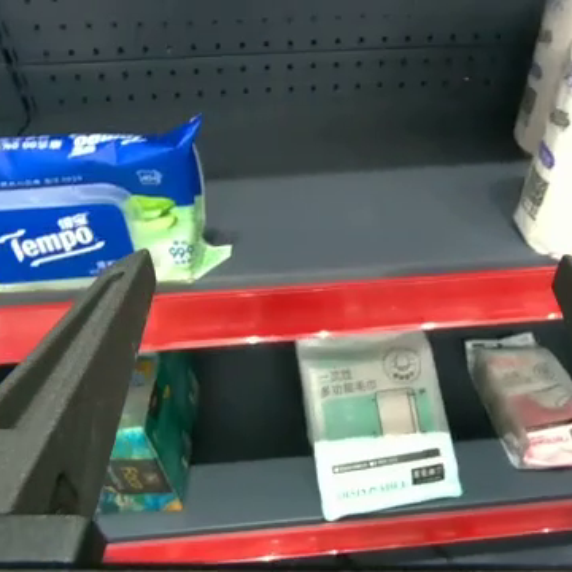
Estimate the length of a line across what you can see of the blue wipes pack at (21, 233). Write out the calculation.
True span: about 9.6 cm
Opposite edges: (16, 136), (25, 289)
Span in the image = sqrt((25 - 16)^2 + (289 - 136)^2) = 153 px
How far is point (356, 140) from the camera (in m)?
0.512
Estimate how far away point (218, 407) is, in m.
0.731
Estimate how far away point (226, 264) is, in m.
0.372
